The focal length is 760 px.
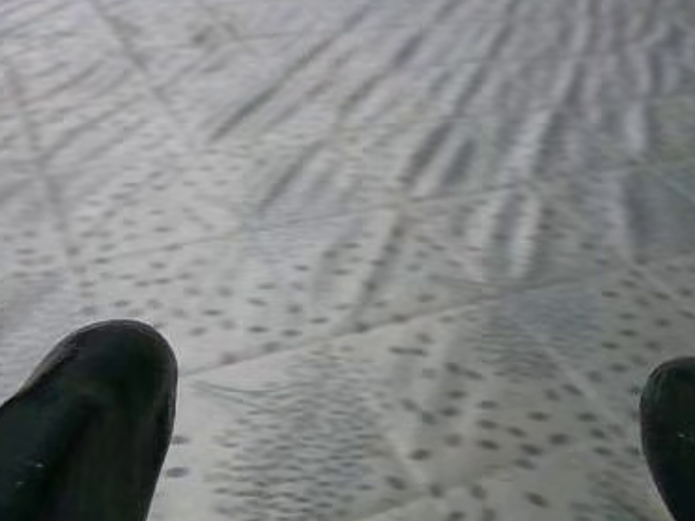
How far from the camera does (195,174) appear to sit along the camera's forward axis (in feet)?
1.630

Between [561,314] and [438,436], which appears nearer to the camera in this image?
[438,436]

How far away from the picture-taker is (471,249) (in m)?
0.447

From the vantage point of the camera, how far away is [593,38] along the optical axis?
0.761 meters

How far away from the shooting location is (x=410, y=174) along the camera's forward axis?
0.513 m

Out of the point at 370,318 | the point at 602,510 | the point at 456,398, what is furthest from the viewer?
the point at 370,318

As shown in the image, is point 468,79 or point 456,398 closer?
point 456,398

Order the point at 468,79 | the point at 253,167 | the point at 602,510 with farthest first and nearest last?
the point at 468,79, the point at 253,167, the point at 602,510

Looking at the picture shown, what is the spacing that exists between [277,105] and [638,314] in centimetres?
31.5

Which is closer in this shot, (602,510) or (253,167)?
(602,510)

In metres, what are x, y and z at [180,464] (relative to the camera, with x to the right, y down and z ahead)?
(-0.069, 0.085, 0.309)

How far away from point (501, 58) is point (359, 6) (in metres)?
0.171

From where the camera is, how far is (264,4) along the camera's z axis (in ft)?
2.543

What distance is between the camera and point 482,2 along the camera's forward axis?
0.827 metres

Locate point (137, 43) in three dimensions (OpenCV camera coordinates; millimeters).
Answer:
(-181, -186, 676)

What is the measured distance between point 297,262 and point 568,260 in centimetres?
15.9

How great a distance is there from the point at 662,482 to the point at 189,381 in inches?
10.96

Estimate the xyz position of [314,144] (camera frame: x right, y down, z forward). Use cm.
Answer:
(-2.3, -8.0, 53.9)

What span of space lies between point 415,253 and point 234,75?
0.273 meters

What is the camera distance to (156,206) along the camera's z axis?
466 millimetres

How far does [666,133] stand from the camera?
1.960ft

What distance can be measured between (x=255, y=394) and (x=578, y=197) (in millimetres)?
275

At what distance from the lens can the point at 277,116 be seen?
0.571 meters
